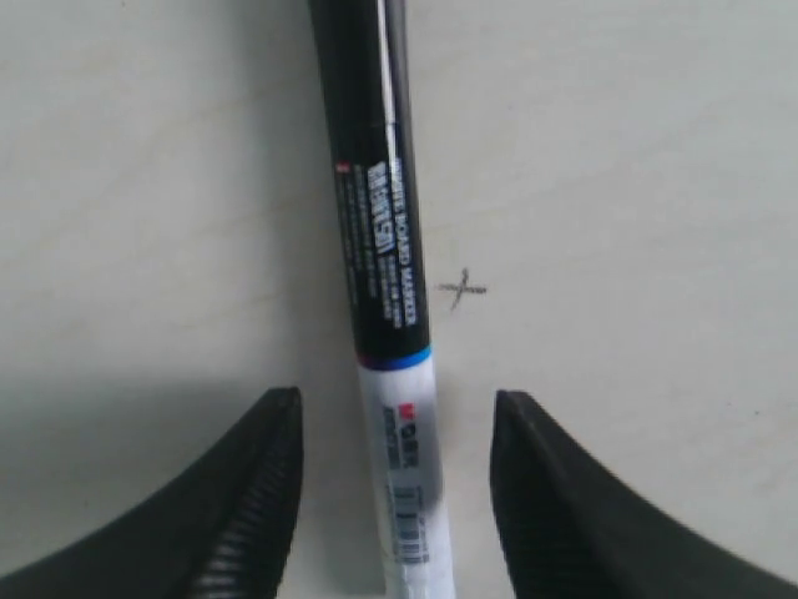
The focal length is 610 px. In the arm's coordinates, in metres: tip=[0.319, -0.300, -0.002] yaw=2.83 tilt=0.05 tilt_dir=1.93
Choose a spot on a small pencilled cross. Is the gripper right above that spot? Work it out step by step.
Small pencilled cross: at (464, 290)
Spot straight below the gripper: (405, 435)
Offset right in the picture ~ 0.012 m
Offset up in the picture ~ 0.024 m
Picture right, in the arm's axes = (cos(yaw), sin(yaw)) = (cos(2.83), sin(2.83)) = (-0.952, 0.307)
Picture up, in the arm's axes = (-sin(yaw), cos(yaw)) = (-0.307, -0.952)
Move = offset right * picture right + offset up * picture up = 0.012 * (-0.952, 0.307) + 0.024 * (-0.307, -0.952) = (-0.019, -0.019) m
Target = tip + move = (0.319, -0.300) + (-0.019, -0.019) = (0.300, -0.319) m
Length of the move = sqrt((-0.019)**2 + (-0.019)**2) = 0.027 m
Lined up (within 0.02 m)? 0.027 >= 0.02, so no
